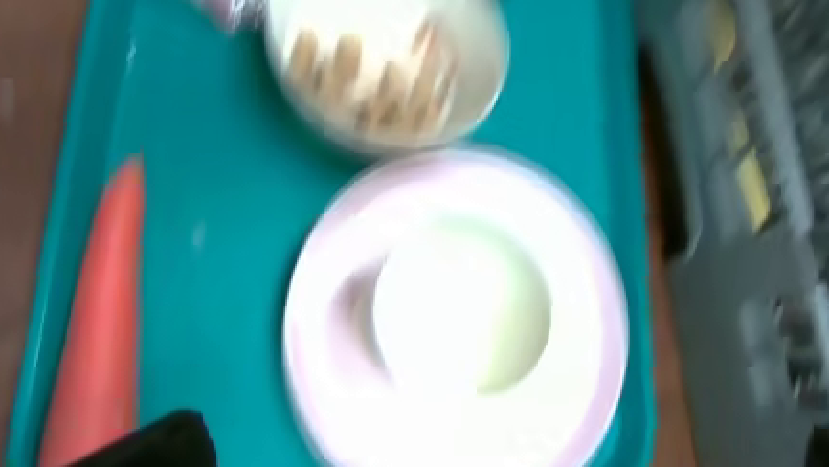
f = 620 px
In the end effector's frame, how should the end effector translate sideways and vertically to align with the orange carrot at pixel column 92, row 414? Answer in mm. 157 mm to the left; 96 mm down
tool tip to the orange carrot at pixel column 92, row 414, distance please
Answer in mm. 213 mm
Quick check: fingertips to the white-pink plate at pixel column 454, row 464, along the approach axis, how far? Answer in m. 0.155 m
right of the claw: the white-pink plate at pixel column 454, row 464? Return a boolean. false
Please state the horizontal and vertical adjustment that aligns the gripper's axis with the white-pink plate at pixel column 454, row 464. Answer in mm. 27 mm to the left; 173 mm down
